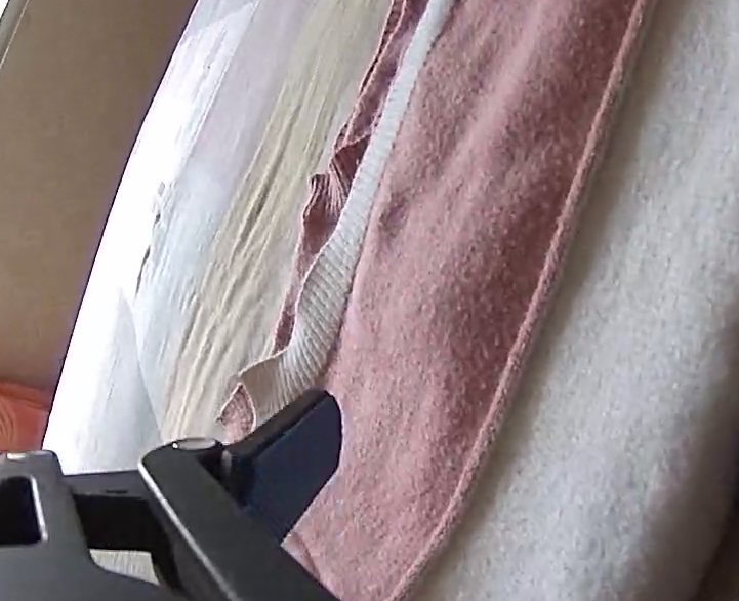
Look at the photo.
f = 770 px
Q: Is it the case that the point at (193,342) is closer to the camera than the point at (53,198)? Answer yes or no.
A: Yes
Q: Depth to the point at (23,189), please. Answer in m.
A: 2.32
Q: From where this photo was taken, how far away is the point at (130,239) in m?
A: 0.97
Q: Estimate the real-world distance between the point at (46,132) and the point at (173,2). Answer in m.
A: 0.59
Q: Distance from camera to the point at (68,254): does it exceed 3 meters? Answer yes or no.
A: No
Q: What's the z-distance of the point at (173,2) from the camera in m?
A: 2.30
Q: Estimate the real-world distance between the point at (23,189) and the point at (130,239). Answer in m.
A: 1.61
